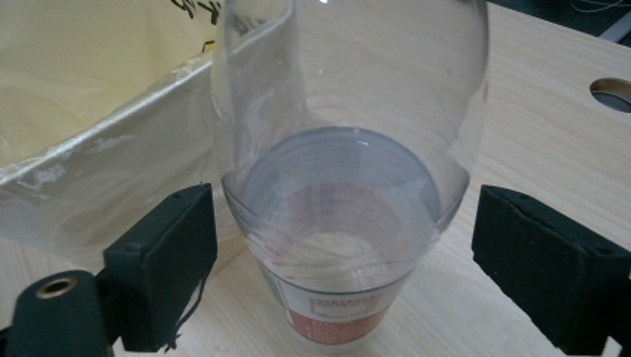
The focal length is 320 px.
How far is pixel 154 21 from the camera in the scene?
0.781ft

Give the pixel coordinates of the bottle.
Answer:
[350,171]

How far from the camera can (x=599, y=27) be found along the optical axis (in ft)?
4.693

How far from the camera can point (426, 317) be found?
198mm

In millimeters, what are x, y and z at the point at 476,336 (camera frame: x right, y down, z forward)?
(96, 94, 190)

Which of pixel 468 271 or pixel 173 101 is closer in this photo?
pixel 173 101

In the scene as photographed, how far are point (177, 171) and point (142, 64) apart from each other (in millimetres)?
165

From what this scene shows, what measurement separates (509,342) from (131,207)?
0.214 m

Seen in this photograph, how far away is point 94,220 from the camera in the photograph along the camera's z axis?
12.0 cm

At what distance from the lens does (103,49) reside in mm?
226

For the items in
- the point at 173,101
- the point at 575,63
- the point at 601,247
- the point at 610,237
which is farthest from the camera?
the point at 575,63

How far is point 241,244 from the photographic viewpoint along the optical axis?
22.4 centimetres

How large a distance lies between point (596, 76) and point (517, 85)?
0.080m

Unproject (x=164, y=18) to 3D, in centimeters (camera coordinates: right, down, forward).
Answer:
(-11.1, -11.8, 23.8)

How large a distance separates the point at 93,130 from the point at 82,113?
0.171 meters

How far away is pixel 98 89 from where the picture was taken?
236 mm

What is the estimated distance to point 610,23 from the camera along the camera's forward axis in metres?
1.443

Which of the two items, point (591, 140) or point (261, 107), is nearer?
point (261, 107)
